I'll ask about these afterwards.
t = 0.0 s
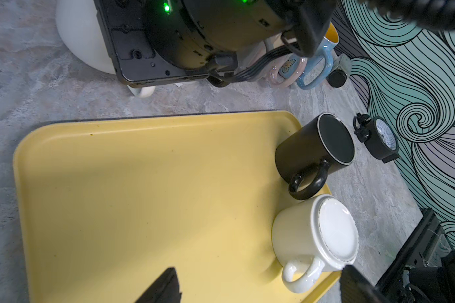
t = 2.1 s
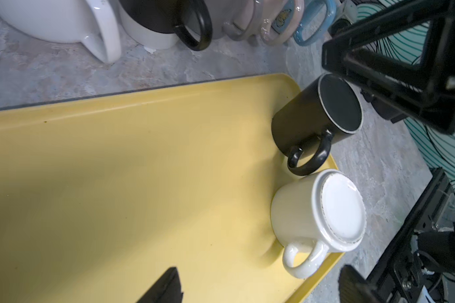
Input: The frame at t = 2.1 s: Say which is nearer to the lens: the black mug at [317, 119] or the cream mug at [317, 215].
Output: The cream mug
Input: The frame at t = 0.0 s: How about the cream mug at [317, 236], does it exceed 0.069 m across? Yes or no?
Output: Yes
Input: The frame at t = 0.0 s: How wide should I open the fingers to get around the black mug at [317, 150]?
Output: 0.076 m
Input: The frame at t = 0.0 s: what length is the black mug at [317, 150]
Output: 0.121 m
